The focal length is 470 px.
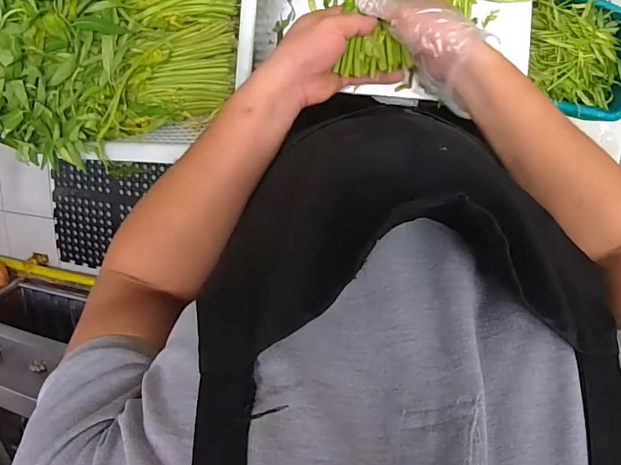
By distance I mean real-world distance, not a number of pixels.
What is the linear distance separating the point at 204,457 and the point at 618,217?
359 mm

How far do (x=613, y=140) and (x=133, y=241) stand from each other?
61.03 inches

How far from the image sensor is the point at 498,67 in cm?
39.6

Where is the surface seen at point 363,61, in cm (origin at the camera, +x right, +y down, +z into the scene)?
(5.6, -18.1, 46.8)

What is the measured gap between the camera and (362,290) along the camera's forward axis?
0.879ft

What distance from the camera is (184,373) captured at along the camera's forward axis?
0.234m

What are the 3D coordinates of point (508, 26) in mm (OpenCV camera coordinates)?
(261, -266, 527)

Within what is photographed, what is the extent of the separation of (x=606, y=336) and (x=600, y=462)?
7.6cm

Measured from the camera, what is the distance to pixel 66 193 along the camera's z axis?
1.622 metres

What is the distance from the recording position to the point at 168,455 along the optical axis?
0.627 feet

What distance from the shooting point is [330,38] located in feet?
1.385

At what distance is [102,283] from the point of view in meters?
0.375

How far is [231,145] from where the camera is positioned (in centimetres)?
42.0

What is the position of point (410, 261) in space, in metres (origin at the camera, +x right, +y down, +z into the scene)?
(0.060, 0.018, 0.274)

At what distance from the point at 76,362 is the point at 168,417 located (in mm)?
116

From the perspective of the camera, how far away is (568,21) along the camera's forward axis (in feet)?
2.854

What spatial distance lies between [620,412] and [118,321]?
1.054ft

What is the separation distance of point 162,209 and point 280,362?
231mm
